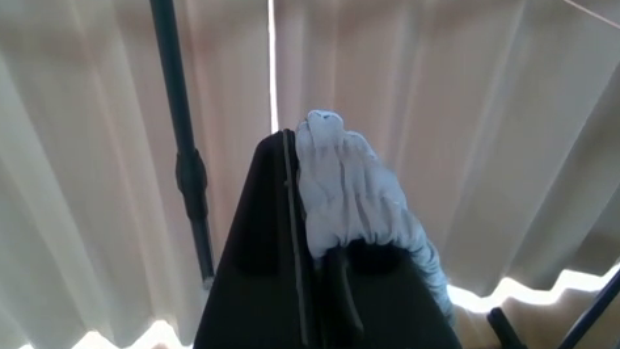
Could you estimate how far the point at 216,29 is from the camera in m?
0.606

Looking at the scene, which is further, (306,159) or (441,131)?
(441,131)

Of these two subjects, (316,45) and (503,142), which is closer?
(316,45)

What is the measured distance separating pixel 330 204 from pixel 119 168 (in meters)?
0.725

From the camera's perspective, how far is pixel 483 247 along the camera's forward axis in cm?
108.6

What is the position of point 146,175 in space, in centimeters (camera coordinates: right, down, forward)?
(-28.4, 0.0, 71.3)

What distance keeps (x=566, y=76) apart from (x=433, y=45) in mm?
272

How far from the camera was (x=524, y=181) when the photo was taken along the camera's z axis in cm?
95.3

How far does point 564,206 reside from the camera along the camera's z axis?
103.9 cm

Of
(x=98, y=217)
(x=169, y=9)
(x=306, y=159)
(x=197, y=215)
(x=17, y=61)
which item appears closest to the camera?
(x=306, y=159)

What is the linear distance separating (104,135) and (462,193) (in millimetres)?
710

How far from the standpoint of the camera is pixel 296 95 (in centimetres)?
67.9

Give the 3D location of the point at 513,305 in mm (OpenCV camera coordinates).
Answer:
(551, 356, 1233)

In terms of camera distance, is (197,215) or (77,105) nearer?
(197,215)

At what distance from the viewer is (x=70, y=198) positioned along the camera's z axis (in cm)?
72.3

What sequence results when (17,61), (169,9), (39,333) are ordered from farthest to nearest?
(39,333)
(17,61)
(169,9)

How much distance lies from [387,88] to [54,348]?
102.2 cm

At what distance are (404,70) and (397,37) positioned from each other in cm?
6.7

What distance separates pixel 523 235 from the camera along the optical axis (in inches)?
41.99

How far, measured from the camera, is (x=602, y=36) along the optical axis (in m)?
0.752

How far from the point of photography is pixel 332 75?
0.709 meters

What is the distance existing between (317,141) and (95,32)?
1.899 feet

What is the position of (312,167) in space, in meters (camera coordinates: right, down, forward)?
(0.000, -0.002, 0.097)
